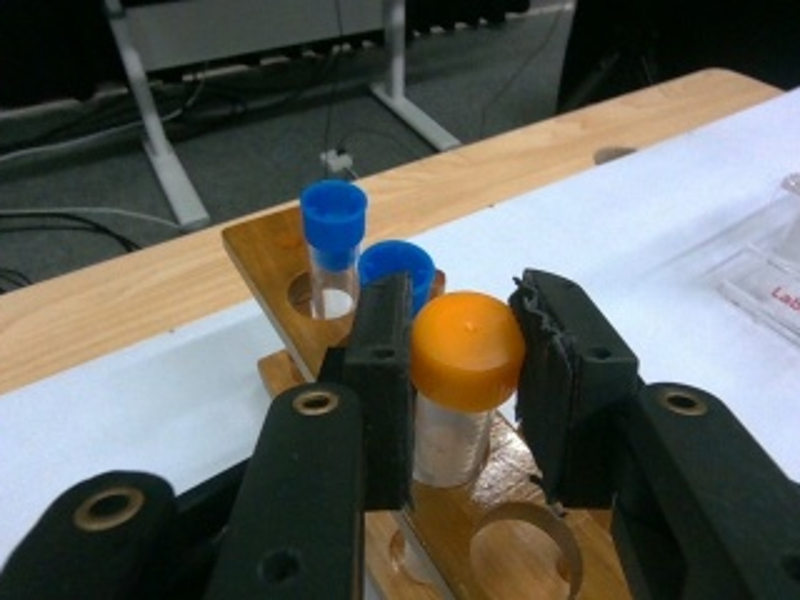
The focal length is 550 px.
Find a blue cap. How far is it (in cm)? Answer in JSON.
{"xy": [331, 198], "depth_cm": 13.6}
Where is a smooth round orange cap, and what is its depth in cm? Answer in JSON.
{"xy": [468, 343], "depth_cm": 8.7}
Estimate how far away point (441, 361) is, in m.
0.085
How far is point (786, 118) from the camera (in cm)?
44.9
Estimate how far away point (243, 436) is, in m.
0.224
